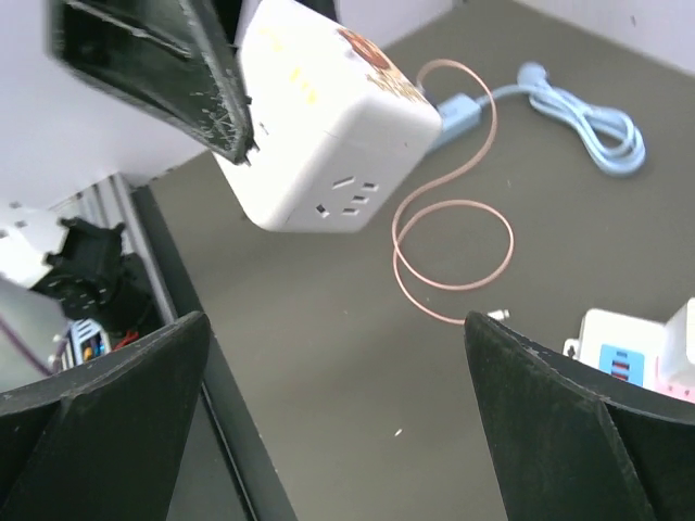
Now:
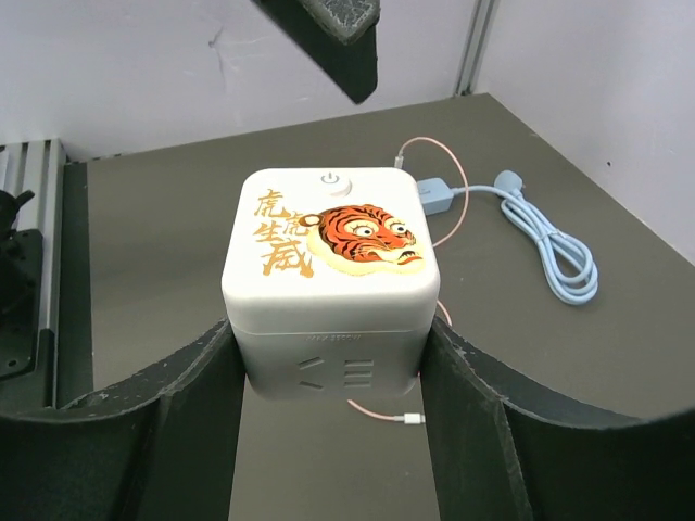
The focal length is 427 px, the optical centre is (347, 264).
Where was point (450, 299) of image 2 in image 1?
[502, 204]
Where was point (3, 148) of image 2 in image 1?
[80, 194]
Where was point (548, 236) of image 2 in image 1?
[583, 115]
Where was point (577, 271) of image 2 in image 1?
[620, 141]
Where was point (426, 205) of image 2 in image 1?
[454, 125]
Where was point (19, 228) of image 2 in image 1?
[125, 254]
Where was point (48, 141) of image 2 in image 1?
[111, 177]
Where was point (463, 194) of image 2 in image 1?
[488, 103]
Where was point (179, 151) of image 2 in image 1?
hidden
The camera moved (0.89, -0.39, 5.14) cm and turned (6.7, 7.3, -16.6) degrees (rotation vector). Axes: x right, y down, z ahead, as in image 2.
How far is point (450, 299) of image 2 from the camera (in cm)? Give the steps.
Same point in image 1: (502, 204)
Lens distortion: small
Without the rotation = (502, 204) rotated by (-6.7, -7.3, 16.6) degrees = (446, 292)
Shift in y = 292 - 299 = -7 px, too small to triangulate
Estimated depth: about 48.5 cm
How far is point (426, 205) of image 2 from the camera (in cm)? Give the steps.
Same point in image 1: (454, 125)
Lens distortion: small
Without the rotation = (454, 125) rotated by (-6.7, -7.3, 16.6) degrees = (422, 207)
Shift in x = 422 - 426 = -4 px, too small to triangulate
Estimated depth: about 55.4 cm
